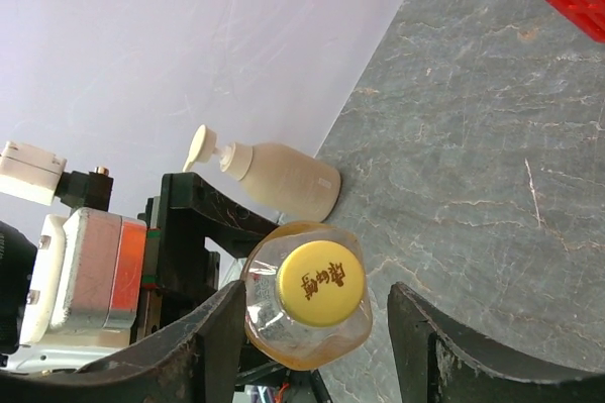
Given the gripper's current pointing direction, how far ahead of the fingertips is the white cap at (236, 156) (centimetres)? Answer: 31.7 cm
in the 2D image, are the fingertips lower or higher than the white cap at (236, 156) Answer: lower
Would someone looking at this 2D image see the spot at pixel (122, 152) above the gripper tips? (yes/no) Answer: yes
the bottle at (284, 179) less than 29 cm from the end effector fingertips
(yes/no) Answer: no
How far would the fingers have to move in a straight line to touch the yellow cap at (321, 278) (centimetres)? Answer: 1.7 cm
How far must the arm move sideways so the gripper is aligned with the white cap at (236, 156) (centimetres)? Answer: left: 9.9 cm
